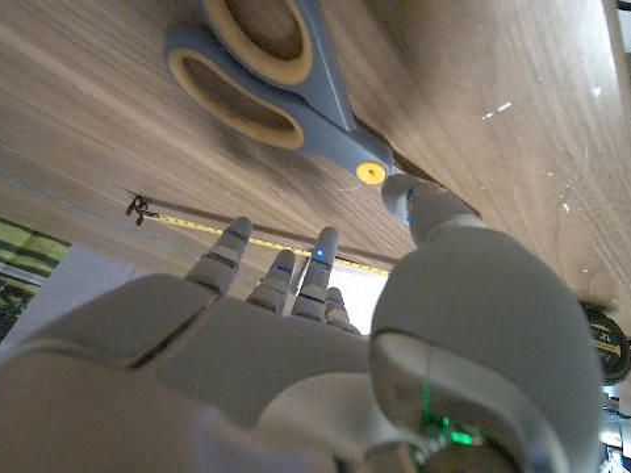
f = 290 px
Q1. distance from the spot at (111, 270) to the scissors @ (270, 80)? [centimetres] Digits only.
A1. 63

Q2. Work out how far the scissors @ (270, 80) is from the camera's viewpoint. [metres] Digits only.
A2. 0.13

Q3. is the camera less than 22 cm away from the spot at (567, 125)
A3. Yes

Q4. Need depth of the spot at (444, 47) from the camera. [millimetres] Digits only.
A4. 106

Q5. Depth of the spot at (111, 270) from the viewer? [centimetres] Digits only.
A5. 63

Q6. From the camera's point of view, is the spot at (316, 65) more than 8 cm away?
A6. Yes

